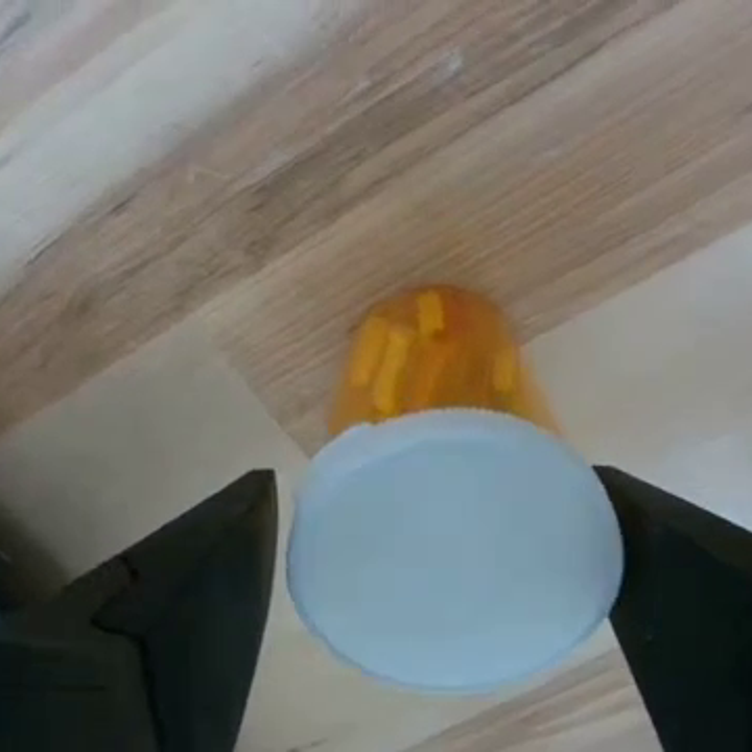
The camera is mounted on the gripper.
* **the white cap at pixel column 456, row 544 lateral offset from jaws (millimeters; count left as positive):** -1
